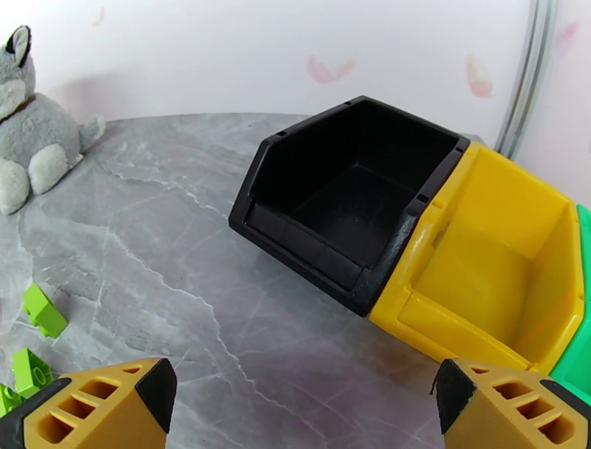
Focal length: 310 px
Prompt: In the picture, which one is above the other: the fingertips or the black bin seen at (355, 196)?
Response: In the picture, the black bin seen at (355, 196) is above the fingertips.

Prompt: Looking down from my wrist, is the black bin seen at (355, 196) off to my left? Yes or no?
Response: no

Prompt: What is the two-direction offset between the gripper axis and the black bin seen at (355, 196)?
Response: Go 4.8 cm to the right and 2.5 cm down.

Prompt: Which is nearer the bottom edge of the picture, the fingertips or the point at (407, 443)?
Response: The point at (407, 443) is closer to the bottom edge than the fingertips.

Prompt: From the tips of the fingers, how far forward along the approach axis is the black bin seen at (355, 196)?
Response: About 22.0 cm along the axis.

